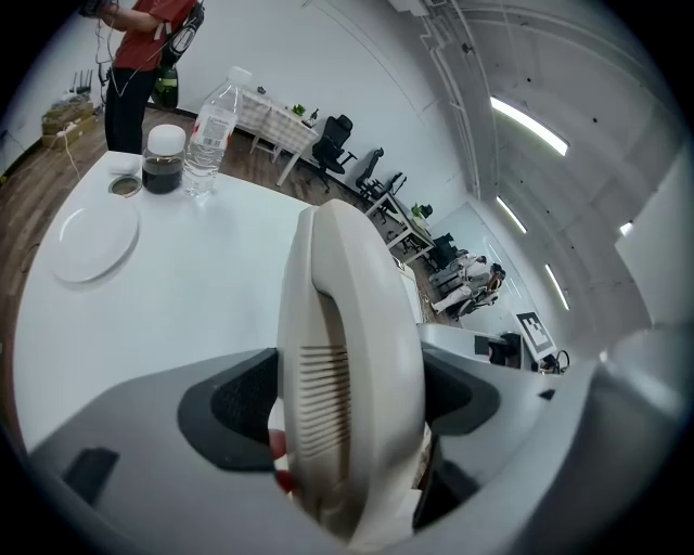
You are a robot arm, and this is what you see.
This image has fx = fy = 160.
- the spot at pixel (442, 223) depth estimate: 5.202m
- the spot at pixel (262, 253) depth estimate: 0.284m
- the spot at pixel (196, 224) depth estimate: 0.215m
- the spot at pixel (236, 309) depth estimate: 0.210m
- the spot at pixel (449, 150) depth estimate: 3.068m
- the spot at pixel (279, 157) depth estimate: 2.134m
